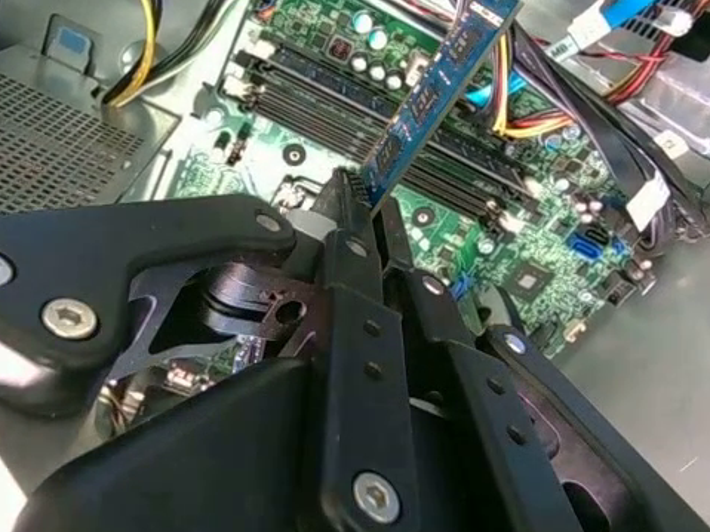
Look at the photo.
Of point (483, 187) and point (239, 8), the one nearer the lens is point (239, 8).
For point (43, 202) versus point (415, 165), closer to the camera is point (43, 202).
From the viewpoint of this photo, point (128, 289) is 0.08 metres away.
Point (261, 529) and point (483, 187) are 0.26 metres apart.
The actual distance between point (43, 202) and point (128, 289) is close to 0.13 metres.
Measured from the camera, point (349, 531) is 0.06 metres away.
